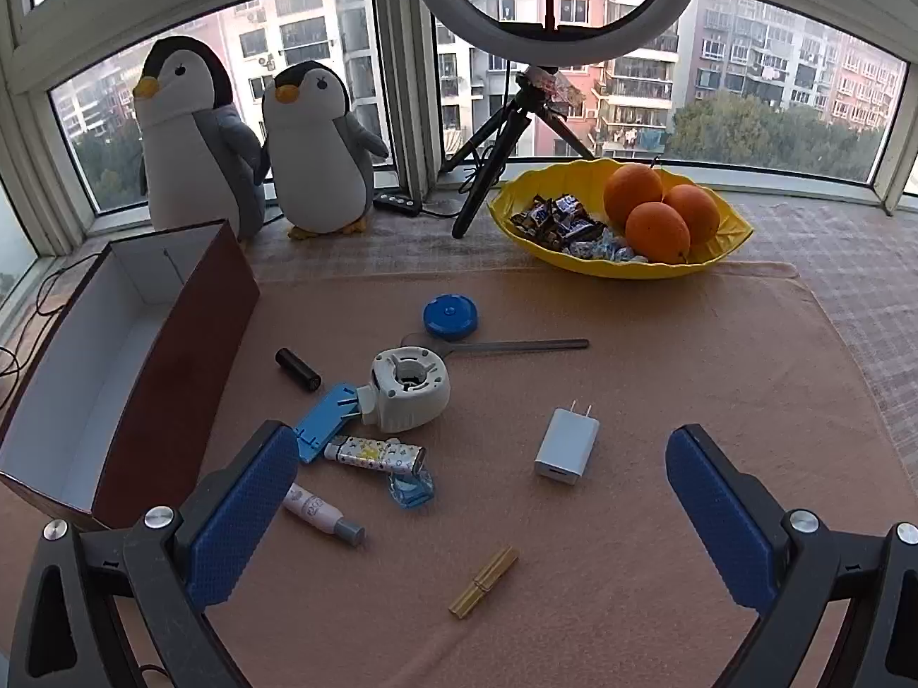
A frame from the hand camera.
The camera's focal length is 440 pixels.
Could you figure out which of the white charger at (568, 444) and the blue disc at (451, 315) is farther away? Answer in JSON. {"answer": "blue disc"}
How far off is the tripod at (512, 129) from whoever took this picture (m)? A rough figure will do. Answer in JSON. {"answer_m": 0.46}
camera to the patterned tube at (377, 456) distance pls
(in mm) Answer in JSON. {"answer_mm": 288}
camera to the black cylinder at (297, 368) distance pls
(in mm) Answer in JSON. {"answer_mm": 356}
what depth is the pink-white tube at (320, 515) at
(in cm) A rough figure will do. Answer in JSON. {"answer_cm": 26}
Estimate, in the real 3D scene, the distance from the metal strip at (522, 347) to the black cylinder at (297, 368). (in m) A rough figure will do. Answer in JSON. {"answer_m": 0.20}
